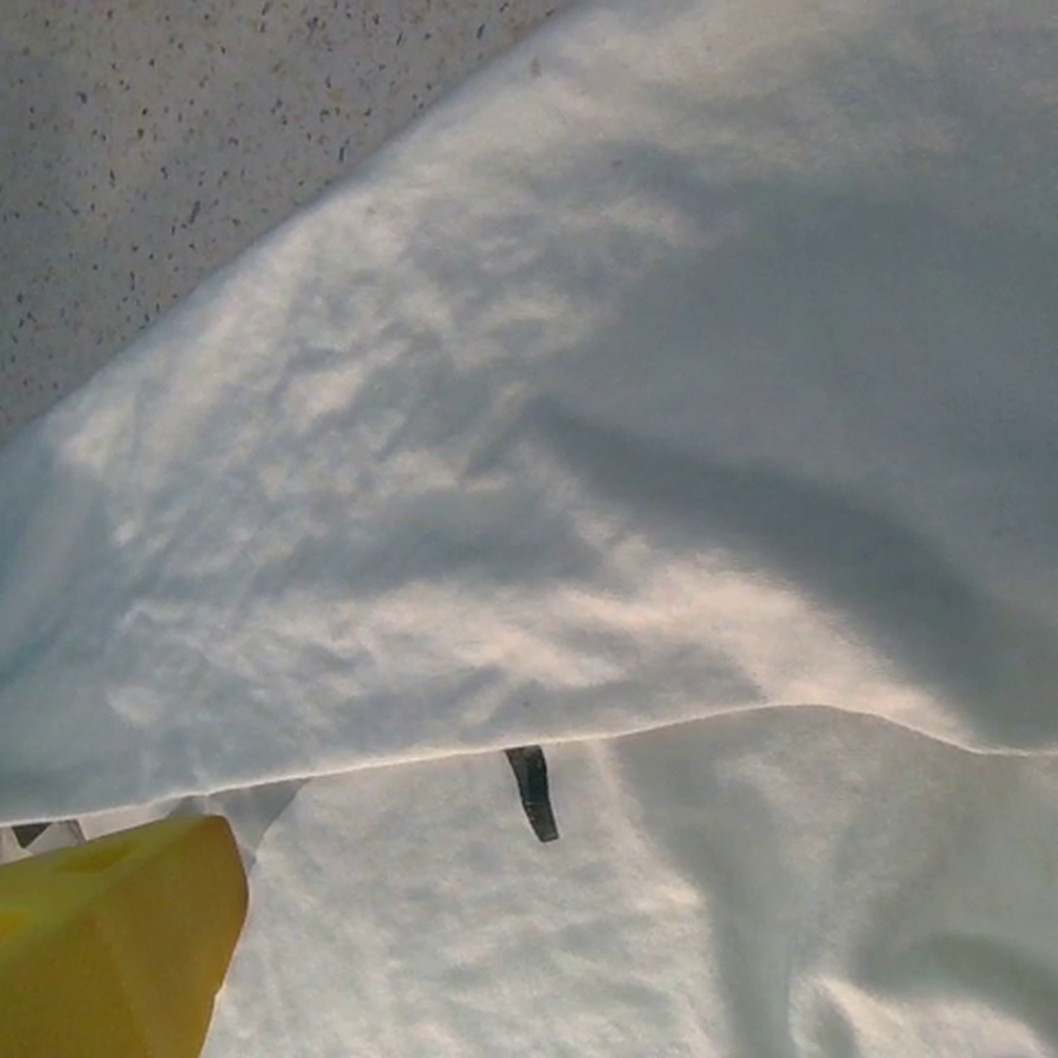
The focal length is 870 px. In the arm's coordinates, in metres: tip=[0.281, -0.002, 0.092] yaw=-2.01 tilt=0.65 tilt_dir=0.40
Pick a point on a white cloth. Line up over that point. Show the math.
White cloth: pixel (801, 413)
Going straight down, the gripper lands at: (869, 704)
Offset right in the image: about -0.013 m
Offset up in the image: about 0.054 m
Image right, in the arm's axes = (cos(yaw), sin(yaw)) = (cos(-2.01), sin(-2.01)) = (-0.425, -0.905)
Image up, in the arm's axes = (-sin(yaw), cos(yaw)) = (0.905, -0.425)
Move = offset right * image right + offset up * image up = -0.013 * (-0.425, -0.905) + 0.054 * (0.905, -0.425) = (0.054, -0.011) m
Goal = tip + move = (0.281, -0.002) + (0.054, -0.011) = (0.335, -0.013) m
Distance to move = sqrt(0.054^2 + (-0.011)^2) = 0.055 m
Lined up already (within 0.02 m)? 0.055 >= 0.02, so no
